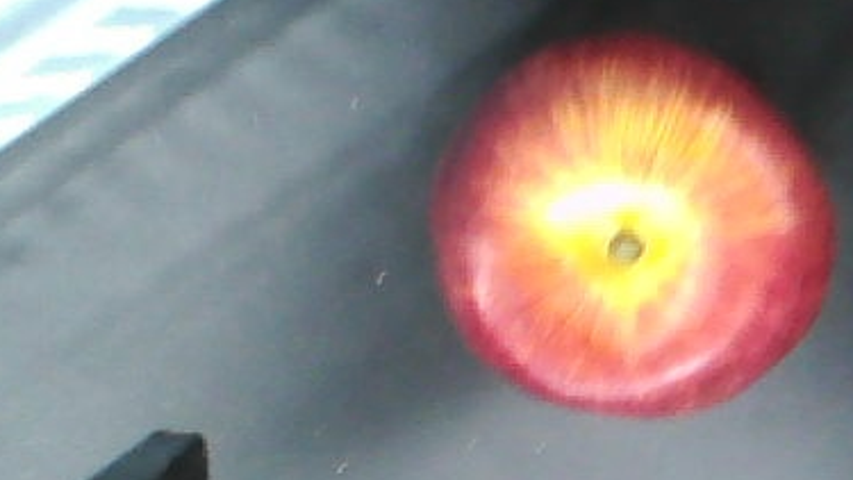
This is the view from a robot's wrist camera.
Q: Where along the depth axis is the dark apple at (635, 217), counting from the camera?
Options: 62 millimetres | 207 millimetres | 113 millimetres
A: 207 millimetres
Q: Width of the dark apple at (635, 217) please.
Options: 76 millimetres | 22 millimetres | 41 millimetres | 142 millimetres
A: 76 millimetres
